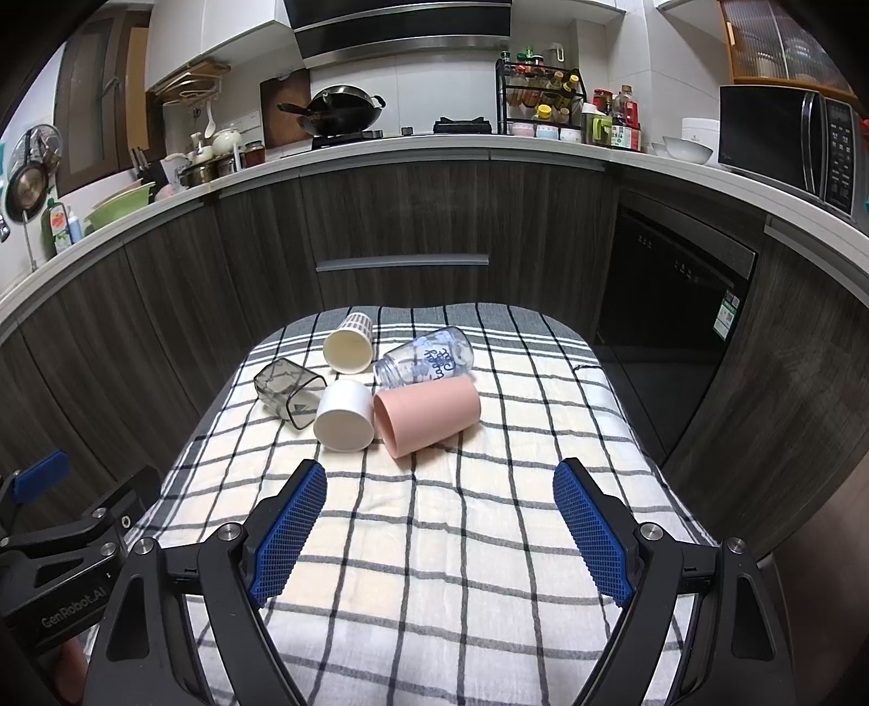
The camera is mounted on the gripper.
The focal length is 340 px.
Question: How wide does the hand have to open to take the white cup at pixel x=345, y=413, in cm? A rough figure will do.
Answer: 6 centimetres

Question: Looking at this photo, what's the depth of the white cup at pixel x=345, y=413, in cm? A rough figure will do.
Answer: 34 centimetres

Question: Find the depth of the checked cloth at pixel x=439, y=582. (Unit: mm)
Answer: 251 millimetres

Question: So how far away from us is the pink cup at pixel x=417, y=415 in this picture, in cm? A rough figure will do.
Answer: 34 centimetres

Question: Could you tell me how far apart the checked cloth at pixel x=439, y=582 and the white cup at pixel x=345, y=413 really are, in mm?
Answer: 193 millimetres

